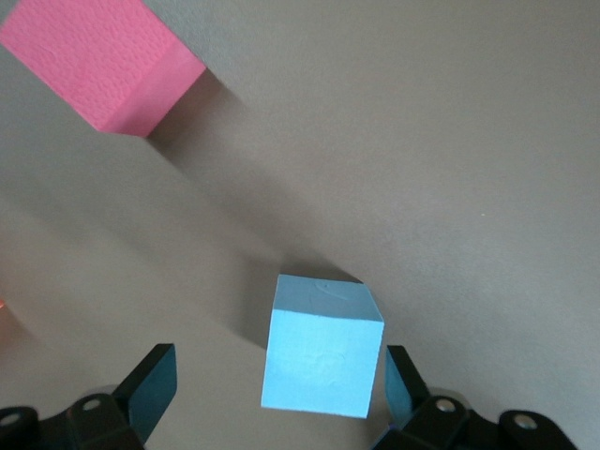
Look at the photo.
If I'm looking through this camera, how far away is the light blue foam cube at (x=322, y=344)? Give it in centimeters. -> 19.5 centimeters
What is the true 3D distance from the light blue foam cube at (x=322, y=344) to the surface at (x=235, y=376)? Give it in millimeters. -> 103 millimeters
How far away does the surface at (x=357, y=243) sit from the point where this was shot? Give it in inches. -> 9.7 inches
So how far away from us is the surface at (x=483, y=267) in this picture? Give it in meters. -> 0.250 meters
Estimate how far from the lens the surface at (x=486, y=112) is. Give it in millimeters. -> 230 millimeters
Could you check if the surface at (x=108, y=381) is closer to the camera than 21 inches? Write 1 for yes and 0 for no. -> 1
